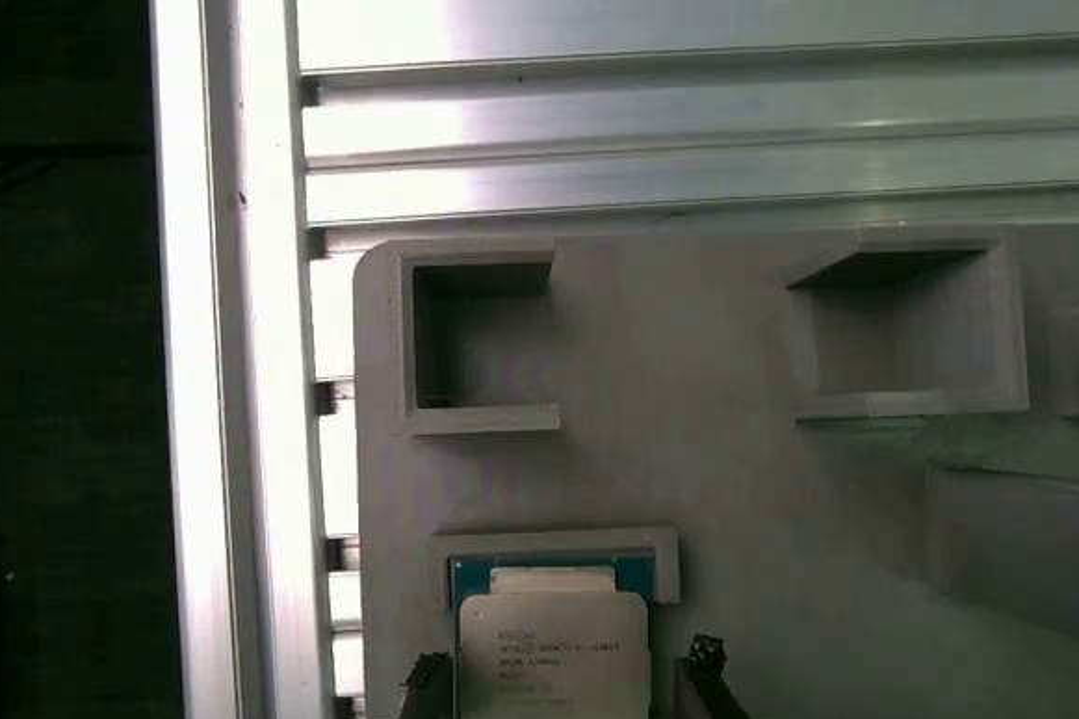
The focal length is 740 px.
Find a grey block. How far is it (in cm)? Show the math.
Location: (1018, 543)
Edges: (1018, 616), (1027, 476)
Apparent size = √((1027 - 1018)² + (616 - 476)²) = 140 px
Actual size ≈ 3.0 cm
Distance = focal length · actual size / apparent size = 740 · 3.0 / 140 = 15.9 cm
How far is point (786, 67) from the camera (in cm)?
19.4
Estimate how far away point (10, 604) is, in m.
1.01
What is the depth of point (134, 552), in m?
1.01
